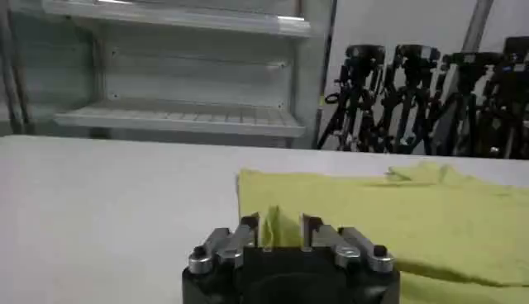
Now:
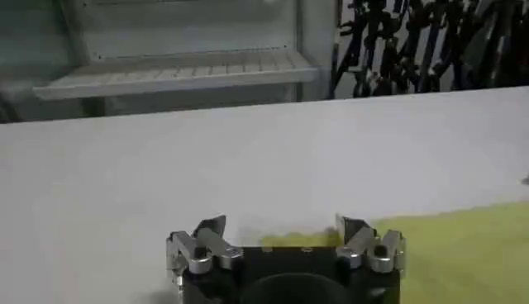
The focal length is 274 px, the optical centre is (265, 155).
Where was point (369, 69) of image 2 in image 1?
[350, 134]
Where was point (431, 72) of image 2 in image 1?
[404, 143]
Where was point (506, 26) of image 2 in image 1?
[462, 112]
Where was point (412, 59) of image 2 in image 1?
[387, 130]
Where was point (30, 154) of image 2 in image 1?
[62, 159]
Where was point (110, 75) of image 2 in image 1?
[123, 111]
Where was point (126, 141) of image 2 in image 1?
[139, 159]
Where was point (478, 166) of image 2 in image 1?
[405, 204]
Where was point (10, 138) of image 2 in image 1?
[45, 147]
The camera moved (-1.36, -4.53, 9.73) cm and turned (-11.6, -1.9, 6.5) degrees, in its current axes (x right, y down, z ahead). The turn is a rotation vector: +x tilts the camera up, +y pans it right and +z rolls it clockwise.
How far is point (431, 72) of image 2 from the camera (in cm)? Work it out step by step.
Match in image 1: (404, 143)
Lens distortion: small
Without the rotation = (404, 143) rotated by (11.6, 1.9, -6.5) degrees = (415, 68)
Parallax in x = 415 - 431 = -16 px
Pixels from centre = 415 - 265 = 150 px
Depth = (focal length × move right - pixels from centre × move ahead) / parallax = (274 × (-1.36) - 150 × 9.73) / (-16) = (-372.64 - 1459.5) / (-16) = -1832.14 / (-16) = 114.5 cm
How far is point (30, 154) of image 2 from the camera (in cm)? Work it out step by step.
Match in image 1: (62, 159)
Lens distortion: small
Without the rotation = (62, 159) rotated by (11.6, 1.9, -6.5) degrees = (73, 126)
Parallax in x = 73 - 30 = 43 px
Pixels from centre = 73 - 265 = -192 px
Depth = (focal length × move right - pixels from centre × move ahead) / parallax = (274 × (-1.36) - (-192) × 9.73) / 43 = (-372.64 - (-1868.16)) / 43 = 1495.52 / 43 = 34.8 cm
